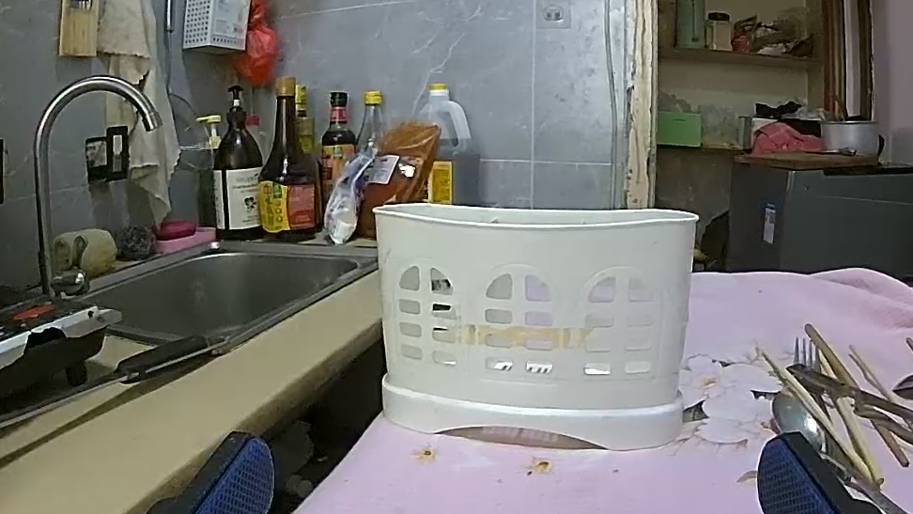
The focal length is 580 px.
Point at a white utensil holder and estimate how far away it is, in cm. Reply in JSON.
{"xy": [535, 331], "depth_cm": 30.6}
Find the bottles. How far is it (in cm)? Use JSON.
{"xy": [291, 180], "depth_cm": 86.0}
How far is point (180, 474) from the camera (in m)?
0.261
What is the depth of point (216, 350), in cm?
42.1
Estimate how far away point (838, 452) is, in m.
0.291
